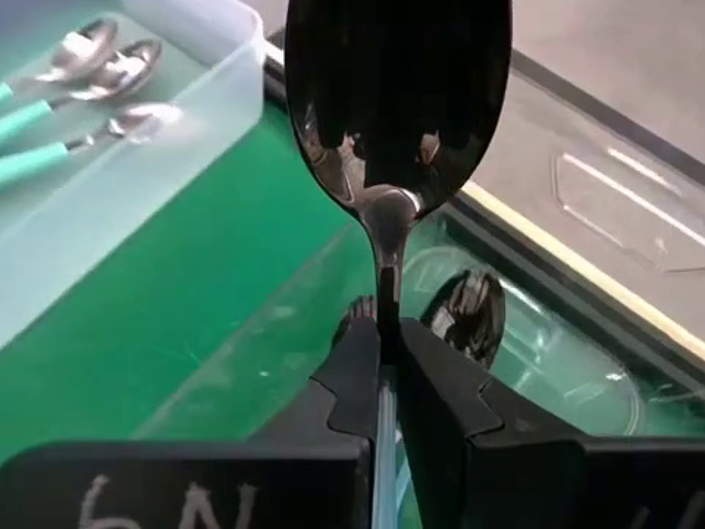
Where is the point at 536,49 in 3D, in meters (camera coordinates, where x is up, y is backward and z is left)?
(0.702, -1.553, -0.601)

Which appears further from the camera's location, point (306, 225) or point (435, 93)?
point (306, 225)

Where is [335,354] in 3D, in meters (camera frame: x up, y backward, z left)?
(-0.016, -0.084, 0.003)

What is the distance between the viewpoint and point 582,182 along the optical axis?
131.7 cm

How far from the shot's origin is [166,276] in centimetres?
27.2

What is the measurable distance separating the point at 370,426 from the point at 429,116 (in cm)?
6.1

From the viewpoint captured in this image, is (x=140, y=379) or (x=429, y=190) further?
(x=140, y=379)

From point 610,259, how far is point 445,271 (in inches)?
44.06

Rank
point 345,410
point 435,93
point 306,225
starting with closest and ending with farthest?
point 345,410 < point 435,93 < point 306,225

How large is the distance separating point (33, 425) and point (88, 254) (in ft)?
0.296

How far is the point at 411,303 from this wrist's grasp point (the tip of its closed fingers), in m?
0.155

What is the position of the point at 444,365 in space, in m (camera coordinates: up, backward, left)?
(-0.017, -0.080, -0.015)

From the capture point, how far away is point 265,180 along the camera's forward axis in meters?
0.300

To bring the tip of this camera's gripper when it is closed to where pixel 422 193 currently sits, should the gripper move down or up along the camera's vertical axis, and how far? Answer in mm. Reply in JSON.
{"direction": "up", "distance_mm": 33}

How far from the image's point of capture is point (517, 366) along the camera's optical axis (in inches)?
9.90

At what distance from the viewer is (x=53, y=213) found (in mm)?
223

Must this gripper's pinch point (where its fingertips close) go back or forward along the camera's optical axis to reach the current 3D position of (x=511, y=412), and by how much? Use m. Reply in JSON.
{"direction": "back", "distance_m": 0.044}

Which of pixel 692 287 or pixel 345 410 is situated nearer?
pixel 345 410

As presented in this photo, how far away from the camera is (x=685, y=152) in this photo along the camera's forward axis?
54.33 inches

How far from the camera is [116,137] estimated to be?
0.311m

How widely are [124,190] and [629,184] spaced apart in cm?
139.8

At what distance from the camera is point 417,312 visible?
259mm

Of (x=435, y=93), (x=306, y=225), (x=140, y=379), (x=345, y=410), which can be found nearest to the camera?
(x=345, y=410)

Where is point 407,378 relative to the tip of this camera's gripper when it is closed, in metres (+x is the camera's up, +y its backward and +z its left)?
(-0.003, 0.020, 0.000)

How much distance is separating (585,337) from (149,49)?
0.334 meters

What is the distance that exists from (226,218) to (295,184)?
47 millimetres

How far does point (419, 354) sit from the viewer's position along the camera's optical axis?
85mm
